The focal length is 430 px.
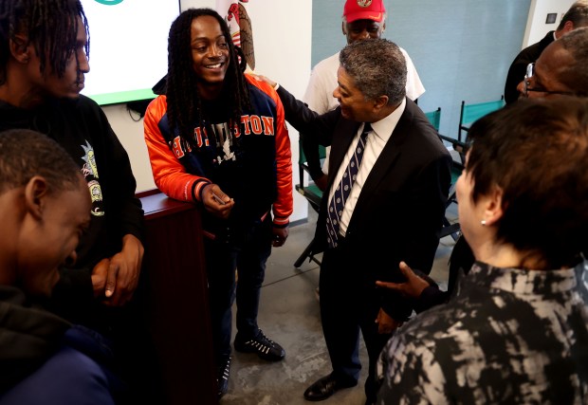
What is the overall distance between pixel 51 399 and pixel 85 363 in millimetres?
73

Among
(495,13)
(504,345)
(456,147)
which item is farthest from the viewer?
(495,13)

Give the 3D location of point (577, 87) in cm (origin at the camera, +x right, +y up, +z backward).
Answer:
(77, 31, -117)

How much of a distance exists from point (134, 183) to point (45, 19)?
0.51m

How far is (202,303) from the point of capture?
1.66m

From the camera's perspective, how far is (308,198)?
9.50 feet

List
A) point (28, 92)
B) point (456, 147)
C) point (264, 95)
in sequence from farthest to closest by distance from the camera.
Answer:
point (456, 147)
point (264, 95)
point (28, 92)

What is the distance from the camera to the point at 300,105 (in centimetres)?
191

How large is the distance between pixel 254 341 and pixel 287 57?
1974mm

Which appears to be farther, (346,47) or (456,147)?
(456,147)

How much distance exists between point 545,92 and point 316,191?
6.12ft

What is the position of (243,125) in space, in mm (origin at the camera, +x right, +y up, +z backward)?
(-204, 309, -1724)

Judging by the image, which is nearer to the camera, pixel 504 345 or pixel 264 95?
pixel 504 345

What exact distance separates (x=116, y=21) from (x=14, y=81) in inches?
78.7

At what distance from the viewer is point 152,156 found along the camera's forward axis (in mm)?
1723

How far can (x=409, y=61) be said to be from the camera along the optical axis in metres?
2.67

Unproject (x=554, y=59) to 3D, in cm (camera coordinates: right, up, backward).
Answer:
(72, 40, -118)

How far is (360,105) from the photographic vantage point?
4.84 feet

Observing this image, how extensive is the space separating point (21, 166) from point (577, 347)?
922 mm

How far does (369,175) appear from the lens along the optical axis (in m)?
1.51

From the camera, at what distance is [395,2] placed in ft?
13.4

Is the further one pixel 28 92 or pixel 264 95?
pixel 264 95

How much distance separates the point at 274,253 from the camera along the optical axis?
11.0 ft
